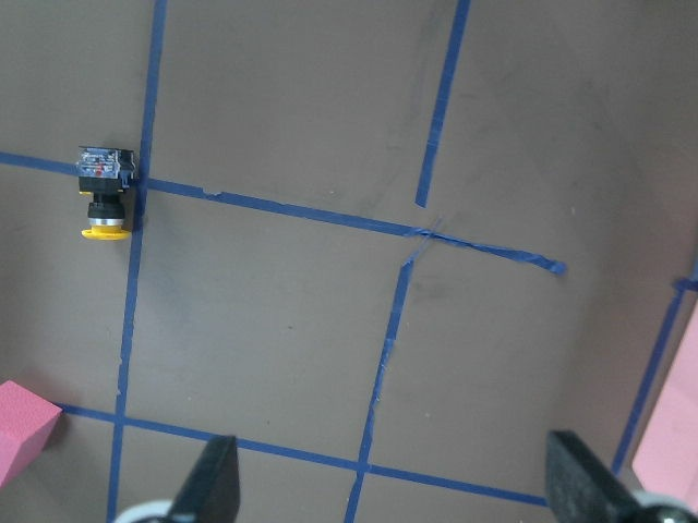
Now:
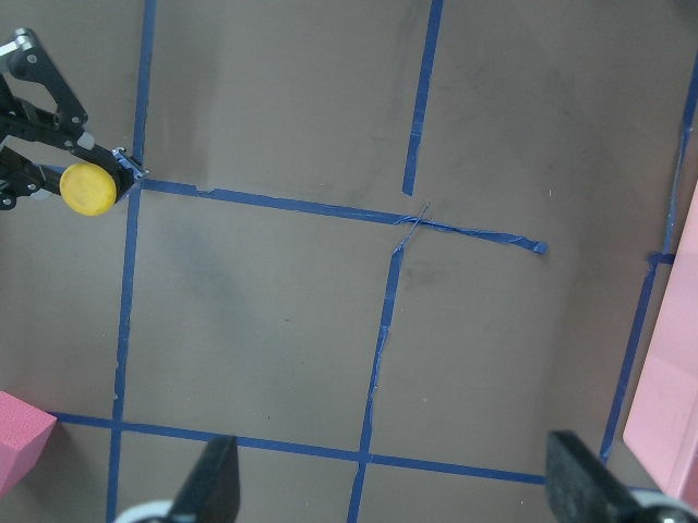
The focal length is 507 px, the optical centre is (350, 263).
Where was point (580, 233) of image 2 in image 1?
[602, 255]
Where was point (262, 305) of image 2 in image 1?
[266, 311]
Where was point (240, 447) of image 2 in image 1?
[240, 448]
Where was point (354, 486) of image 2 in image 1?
[352, 495]
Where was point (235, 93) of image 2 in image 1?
[245, 93]
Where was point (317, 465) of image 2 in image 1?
[316, 472]
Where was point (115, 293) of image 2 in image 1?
[119, 292]
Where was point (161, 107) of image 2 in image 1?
[169, 105]
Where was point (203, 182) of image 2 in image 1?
[210, 185]
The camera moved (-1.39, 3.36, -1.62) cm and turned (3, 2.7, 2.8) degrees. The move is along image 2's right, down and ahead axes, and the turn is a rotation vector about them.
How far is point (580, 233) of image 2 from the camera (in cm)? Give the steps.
Match in image 1: (602, 255)
Lens distortion: small
With the camera's turn undone = (602, 255) rotated by (-3, -2.7, -2.8) degrees = (573, 270)
Disparity in y = 270 - 233 = 37 px
Pixels from centre = 270 - 263 = 7 px
Depth = (focal length × move down - pixels from centre × move ahead) / disparity = (507 × 3.36 - 7 × (-1.62)) / 37 = (1703.52 - (-11.34)) / 37 = 1714.86 / 37 = 46.3 cm
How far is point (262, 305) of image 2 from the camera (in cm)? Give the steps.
Match in image 1: (266, 311)
Lens distortion: small
With the camera's turn undone = (266, 311) rotated by (-3, -2.7, -2.8) degrees = (244, 343)
Disparity in y = 343 - 305 = 38 px
Pixels from centre = 343 - 263 = 80 px
Depth = (focal length × move down - pixels from centre × move ahead) / disparity = (507 × 3.36 - 80 × (-1.62)) / 38 = (1703.52 - (-129.6)) / 38 = 1833.12 / 38 = 48.2 cm
